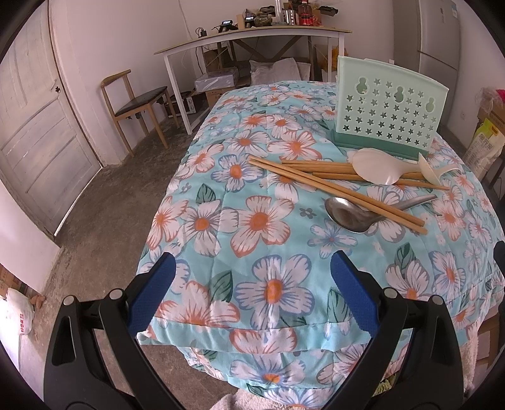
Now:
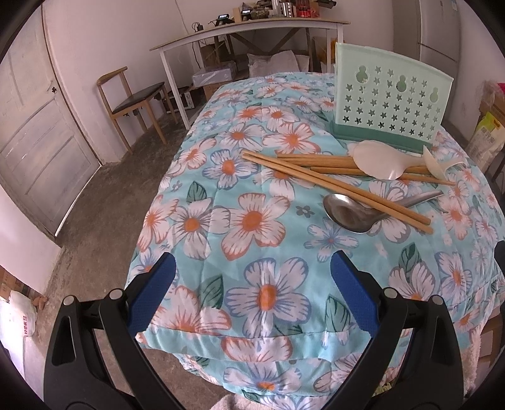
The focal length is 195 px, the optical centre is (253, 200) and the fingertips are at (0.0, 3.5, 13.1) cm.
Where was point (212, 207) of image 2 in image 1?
[221, 208]
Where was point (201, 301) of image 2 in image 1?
[211, 294]
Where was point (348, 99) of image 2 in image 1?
[348, 109]
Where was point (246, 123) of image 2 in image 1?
[252, 130]
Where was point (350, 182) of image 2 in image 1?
[350, 187]
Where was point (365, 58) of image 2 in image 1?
[365, 70]
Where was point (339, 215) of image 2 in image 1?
[339, 217]
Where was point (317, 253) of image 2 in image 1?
[319, 250]
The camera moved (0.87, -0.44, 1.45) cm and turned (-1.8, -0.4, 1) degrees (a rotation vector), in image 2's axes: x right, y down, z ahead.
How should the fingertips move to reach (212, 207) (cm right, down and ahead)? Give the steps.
Match in image 1: (221, 208)
Lens distortion: small
With the camera's turn undone = (221, 208) rotated by (1.8, 0.4, -1) degrees = (223, 202)
Disparity in x = 223 - 212 = 11 px
Pixels from centre = 223 - 253 = -30 px
Depth = (focal length * move right - pixels from centre * move ahead) / disparity = (195 * 0.87 - (-30) * 1.45) / 11 = (169.65 - (-43.5)) / 11 = 213.15 / 11 = 19.4 cm
Right of the camera = (x - centre x) * depth / focal length = (212 - 253) * 19.4 / 195 = -4.1 cm
Down from the camera = (y - centre y) * depth / focal length = (207 - 200) * 19.4 / 195 = 0.7 cm
From the fingertips = (right, down, depth) - fingertips = (-4.1, 0.7, 19.4) - (0.0, 3.5, 13.1) = (-4.1, -2.8, 6.3) cm
Is that point where the fingertips would close? no
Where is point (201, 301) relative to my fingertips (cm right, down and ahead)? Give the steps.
Match in image 1: (211, 294)
Lens distortion: too large to triangulate
Estimated depth ≈ 13.8 cm
Right of the camera ≈ -4.3 cm
Down from the camera ≈ 8.1 cm
From the fingertips = (right, down, depth) - fingertips = (-4.3, 8.1, 13.8) - (0.0, 3.5, 13.1) = (-4.3, 4.6, 0.7) cm
Is that point where the fingertips would close? no
